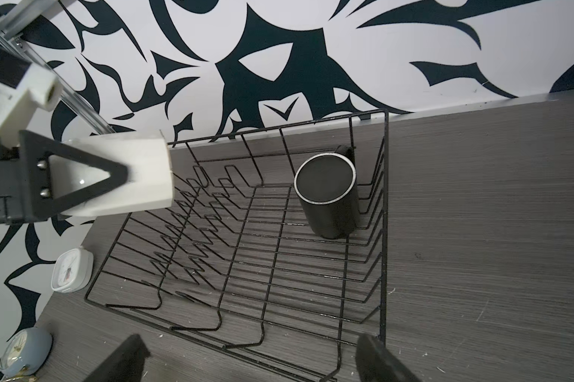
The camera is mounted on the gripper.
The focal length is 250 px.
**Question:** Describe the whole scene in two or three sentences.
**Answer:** A black wire dish rack sits on a grey, wood-grained surface with a dark mug inside it. Behind it is a white backdrop with a bold dark pattern. Part of a white and dark grey mechanical device reaches in from the left, and a couple of small objects lie near the lower left edge.

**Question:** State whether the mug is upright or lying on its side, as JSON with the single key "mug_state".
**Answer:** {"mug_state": "upright"}

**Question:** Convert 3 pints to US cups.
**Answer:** 6 cups

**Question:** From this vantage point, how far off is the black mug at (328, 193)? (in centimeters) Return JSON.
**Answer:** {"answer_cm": 32.0}

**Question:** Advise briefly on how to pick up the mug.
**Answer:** Grip its rim or sides gently.

